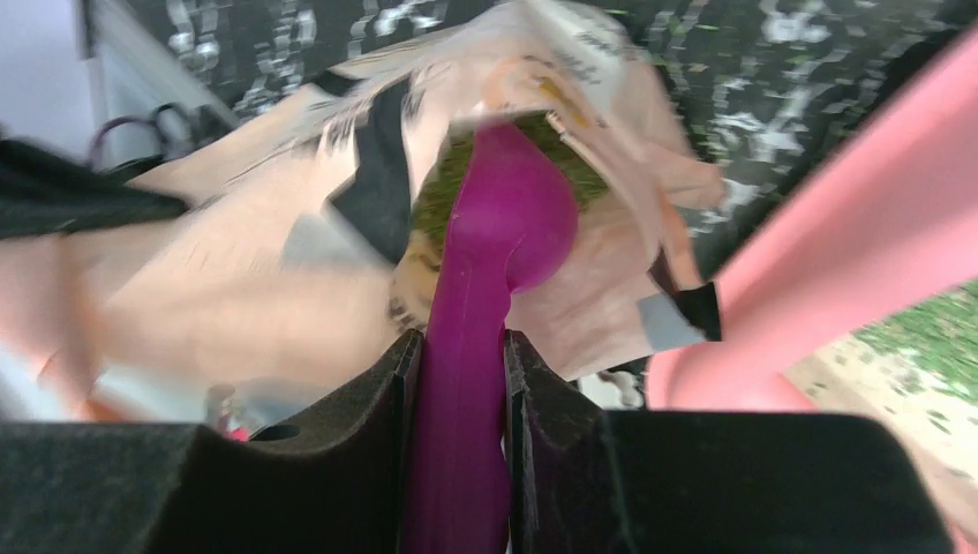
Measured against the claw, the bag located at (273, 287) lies left.
